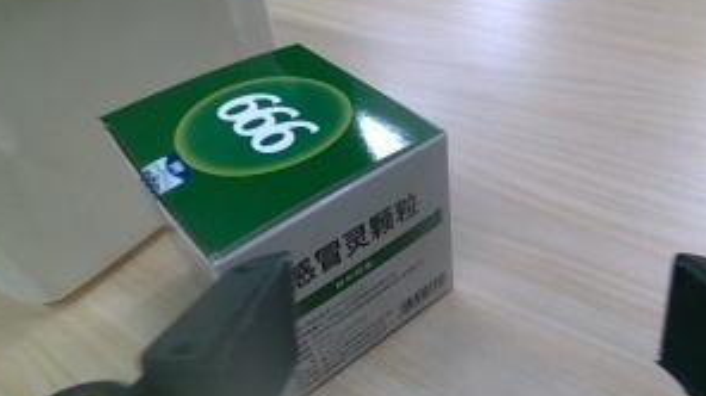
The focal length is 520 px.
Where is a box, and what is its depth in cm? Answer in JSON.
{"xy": [287, 163], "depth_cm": 14.3}
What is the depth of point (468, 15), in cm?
36.5
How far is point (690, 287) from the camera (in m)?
0.088
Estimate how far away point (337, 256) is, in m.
0.148
